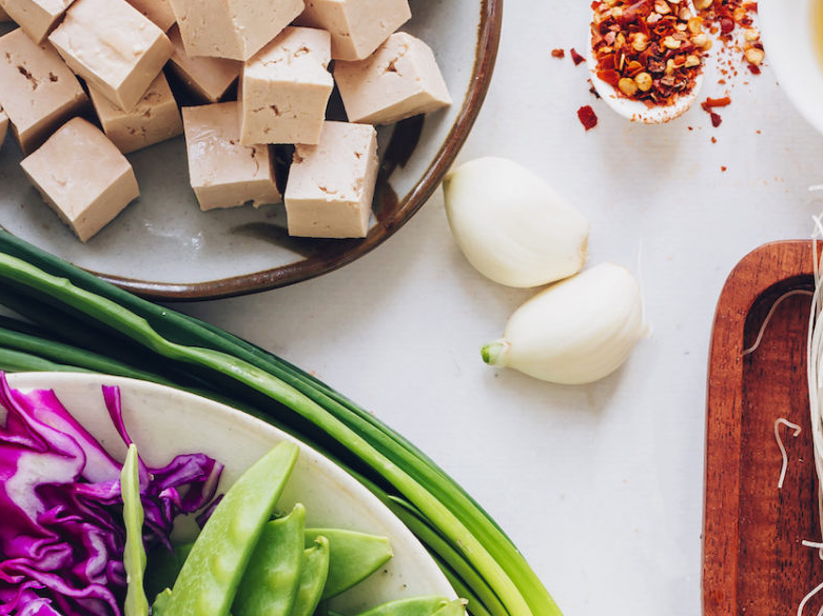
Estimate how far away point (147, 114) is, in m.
0.745
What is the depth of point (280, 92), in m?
0.735
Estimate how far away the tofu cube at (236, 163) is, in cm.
74.4
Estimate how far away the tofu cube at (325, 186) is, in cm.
73.9
